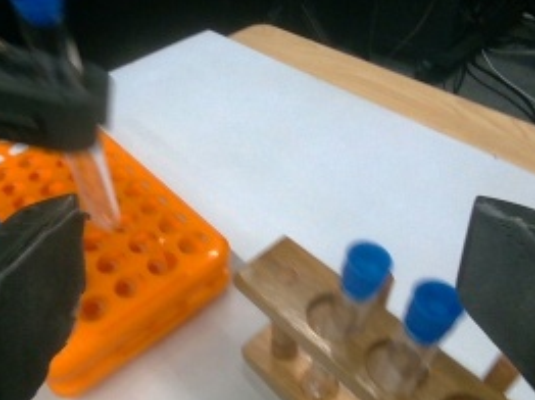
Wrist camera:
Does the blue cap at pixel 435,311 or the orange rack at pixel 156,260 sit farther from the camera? the orange rack
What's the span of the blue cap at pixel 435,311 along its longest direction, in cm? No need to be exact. about 2 cm
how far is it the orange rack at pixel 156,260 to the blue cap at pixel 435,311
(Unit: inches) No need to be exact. about 7 in
